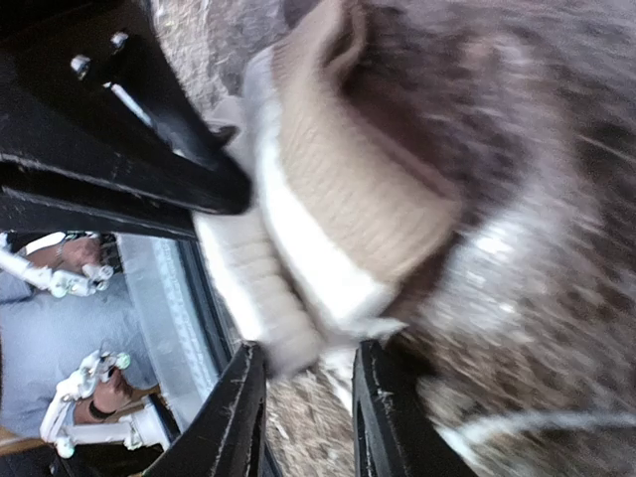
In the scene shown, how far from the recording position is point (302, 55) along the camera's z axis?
2.82 inches

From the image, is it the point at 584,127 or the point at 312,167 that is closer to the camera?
the point at 584,127

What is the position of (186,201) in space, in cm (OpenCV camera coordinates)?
(-3.2, -1.0, 8.5)

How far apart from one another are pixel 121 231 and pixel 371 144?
2.80 inches

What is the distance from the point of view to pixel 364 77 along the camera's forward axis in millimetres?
72

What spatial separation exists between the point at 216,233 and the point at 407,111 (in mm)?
60

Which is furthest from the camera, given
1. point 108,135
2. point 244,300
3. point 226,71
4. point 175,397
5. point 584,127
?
point 175,397

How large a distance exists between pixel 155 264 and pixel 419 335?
27.8 cm

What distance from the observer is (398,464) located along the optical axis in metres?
0.042

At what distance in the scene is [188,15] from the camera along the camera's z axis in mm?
147

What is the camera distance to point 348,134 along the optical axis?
6.5cm

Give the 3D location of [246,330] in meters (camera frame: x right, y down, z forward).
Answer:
(-0.016, 0.024, 0.088)

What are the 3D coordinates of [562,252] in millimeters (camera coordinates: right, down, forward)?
(43, 2, 46)

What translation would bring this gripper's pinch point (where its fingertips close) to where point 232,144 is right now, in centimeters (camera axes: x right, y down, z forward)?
(-2.5, -5.9, 2.0)

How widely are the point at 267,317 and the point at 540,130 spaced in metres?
0.074

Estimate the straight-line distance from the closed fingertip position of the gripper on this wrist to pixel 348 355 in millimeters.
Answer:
22

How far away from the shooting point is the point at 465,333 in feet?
0.213

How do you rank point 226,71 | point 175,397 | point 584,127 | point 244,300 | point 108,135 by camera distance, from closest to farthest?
point 584,127 → point 108,135 → point 244,300 → point 226,71 → point 175,397

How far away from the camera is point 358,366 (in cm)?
7.5

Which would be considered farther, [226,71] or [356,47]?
[226,71]

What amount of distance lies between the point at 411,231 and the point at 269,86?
2.11 inches

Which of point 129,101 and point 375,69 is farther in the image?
point 129,101

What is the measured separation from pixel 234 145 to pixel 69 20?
6.1 centimetres

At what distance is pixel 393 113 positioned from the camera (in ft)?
0.225

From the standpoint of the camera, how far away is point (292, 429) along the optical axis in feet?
0.475

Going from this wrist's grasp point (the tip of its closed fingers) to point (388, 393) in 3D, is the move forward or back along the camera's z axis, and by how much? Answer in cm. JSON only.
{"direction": "back", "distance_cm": 2.4}

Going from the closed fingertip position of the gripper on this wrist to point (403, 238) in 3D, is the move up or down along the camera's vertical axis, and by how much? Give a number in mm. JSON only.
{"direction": "up", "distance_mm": 30}
